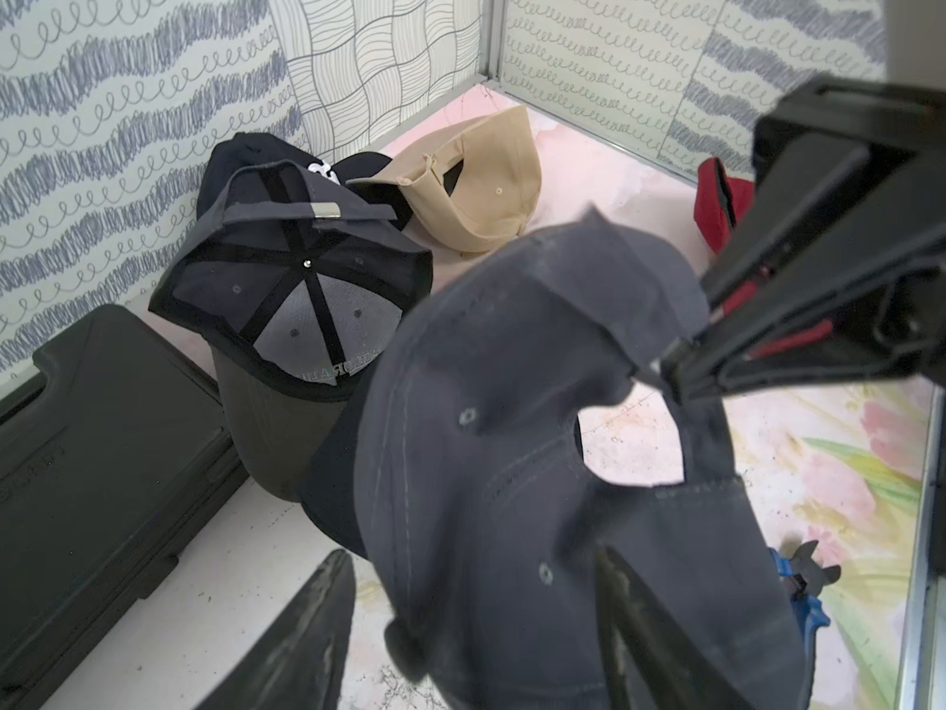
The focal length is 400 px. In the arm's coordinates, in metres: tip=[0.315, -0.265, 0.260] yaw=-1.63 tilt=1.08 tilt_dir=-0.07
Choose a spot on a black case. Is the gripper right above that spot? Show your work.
Black case: pixel (55, 442)
Where the gripper would land: (469, 619)
Gap right in the image ≈ -0.295 m
Gap up in the image ≈ 0.098 m
Image right, in the arm's axes = (cos(yaw), sin(yaw)) = (cos(-1.63), sin(-1.63)) = (-0.059, -0.998)
Image up, in the arm's axes = (-sin(yaw), cos(yaw)) = (0.998, -0.059)
Move = gap right × image right + gap up × image up = -0.295 × (-0.059, -0.998) + 0.098 × (0.998, -0.059) = (0.115, 0.289) m
Goal = tip + move = (0.315, -0.265) + (0.115, 0.289) = (0.430, 0.024) m
Distance to move = √(0.115² + 0.289²) = 0.311 m
Lined up (within 0.02 m)? 0.311 ≥ 0.02, so no
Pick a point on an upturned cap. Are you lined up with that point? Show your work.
Upturned cap: pixel (295, 288)
Where the gripper would land: (469, 619)
Gap right in the image ≈ -0.178 m
Gap up in the image ≈ 0.267 m
Image right, in the arm's axes = (cos(yaw), sin(yaw)) = (cos(-1.63), sin(-1.63)) = (-0.059, -0.998)
Image up, in the arm's axes = (-sin(yaw), cos(yaw)) = (0.998, -0.059)
Move = gap right × image right + gap up × image up = -0.178 × (-0.059, -0.998) + 0.267 × (0.998, -0.059) = (0.277, 0.162) m
Goal = tip + move = (0.315, -0.265) + (0.277, 0.162) = (0.592, -0.103) m
Distance to move = √(0.277² + 0.162²) = 0.321 m
Lined up (within 0.02 m)? 0.321 ≥ 0.02, so no
